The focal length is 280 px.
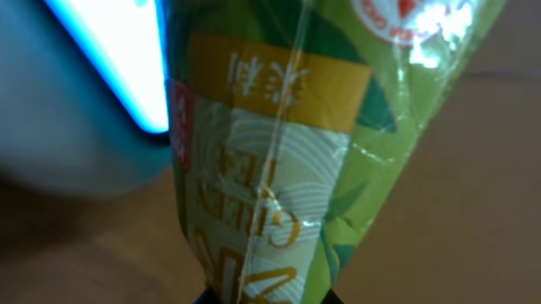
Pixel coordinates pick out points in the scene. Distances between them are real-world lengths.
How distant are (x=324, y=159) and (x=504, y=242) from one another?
0.310 metres

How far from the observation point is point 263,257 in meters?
0.060

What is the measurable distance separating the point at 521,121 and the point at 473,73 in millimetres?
49

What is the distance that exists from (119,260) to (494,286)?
0.382 m

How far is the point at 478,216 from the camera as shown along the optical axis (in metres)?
0.252

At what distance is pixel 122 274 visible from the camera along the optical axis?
0.527ft

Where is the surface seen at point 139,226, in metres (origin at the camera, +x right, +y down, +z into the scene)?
(-0.079, 0.046, 0.166)

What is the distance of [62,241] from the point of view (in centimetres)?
12.8

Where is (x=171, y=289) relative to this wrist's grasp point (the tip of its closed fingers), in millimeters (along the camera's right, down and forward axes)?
(-71, 67, 105)

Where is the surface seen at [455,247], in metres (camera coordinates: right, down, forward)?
(0.203, 0.106, 0.295)

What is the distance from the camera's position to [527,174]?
0.673 ft

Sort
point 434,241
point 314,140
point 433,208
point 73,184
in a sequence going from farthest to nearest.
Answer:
point 434,241
point 433,208
point 73,184
point 314,140

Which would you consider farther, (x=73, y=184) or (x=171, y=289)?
(x=171, y=289)

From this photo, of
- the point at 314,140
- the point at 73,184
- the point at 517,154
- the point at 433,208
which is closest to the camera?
the point at 314,140

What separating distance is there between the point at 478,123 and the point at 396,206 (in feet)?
0.406

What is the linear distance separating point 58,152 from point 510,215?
1.085 feet

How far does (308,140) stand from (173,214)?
0.164 m

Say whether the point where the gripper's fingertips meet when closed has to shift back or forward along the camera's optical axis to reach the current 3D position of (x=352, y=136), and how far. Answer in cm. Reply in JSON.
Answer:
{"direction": "back", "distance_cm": 4.1}

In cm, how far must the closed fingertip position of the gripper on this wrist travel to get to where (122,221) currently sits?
10.3

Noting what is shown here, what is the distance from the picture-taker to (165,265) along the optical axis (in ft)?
0.627

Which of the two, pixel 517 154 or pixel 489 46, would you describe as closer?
pixel 489 46

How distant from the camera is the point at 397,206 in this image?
0.945 feet

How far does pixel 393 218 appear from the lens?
303mm

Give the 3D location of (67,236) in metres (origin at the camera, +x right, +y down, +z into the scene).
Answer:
(-0.096, 0.041, 0.130)

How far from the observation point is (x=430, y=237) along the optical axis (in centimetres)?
30.0

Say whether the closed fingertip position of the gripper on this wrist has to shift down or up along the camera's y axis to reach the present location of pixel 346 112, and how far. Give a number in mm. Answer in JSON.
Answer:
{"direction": "up", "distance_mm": 42}

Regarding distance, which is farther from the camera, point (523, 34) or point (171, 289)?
point (171, 289)
